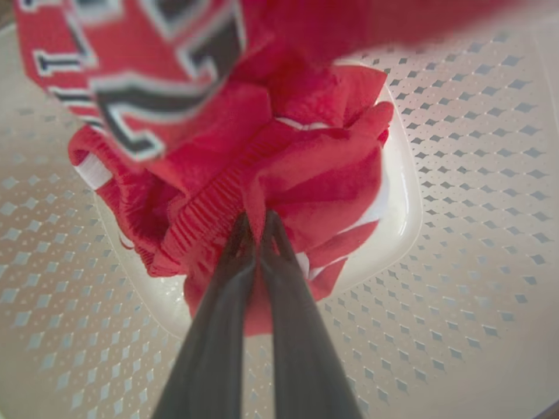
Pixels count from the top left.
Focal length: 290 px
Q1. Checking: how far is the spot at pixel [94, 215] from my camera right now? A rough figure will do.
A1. Its depth is about 184 mm.

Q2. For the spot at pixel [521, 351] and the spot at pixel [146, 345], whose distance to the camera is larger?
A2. The spot at pixel [146, 345] sits farther back.

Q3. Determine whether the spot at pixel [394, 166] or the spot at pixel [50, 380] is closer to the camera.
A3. The spot at pixel [50, 380], I think.

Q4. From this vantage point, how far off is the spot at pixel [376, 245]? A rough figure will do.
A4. Looks like 283 mm.

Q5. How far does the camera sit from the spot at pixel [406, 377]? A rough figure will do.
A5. The spot at pixel [406, 377] sits about 189 mm away.

